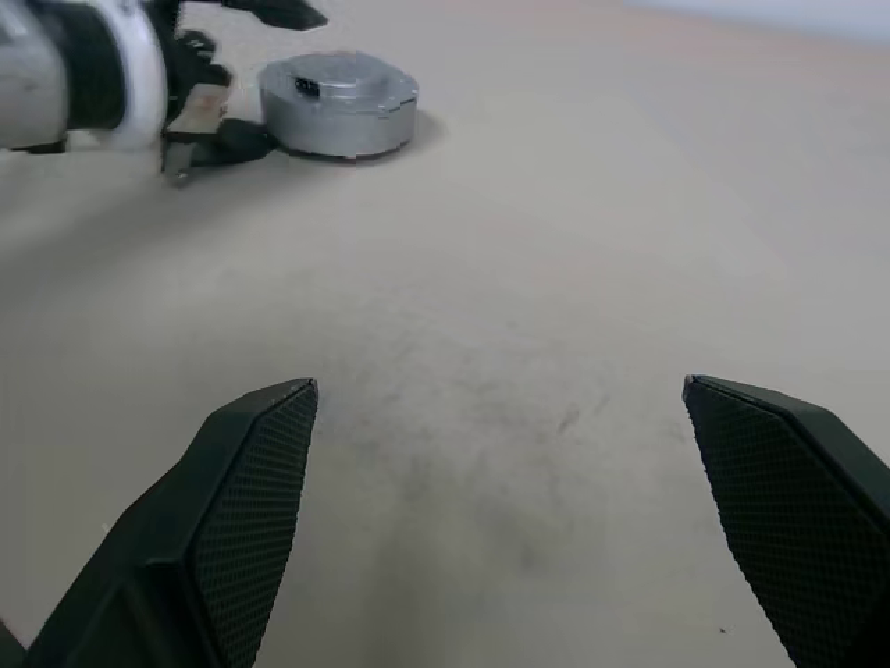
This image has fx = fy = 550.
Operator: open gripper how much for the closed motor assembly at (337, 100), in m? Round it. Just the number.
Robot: 0.09
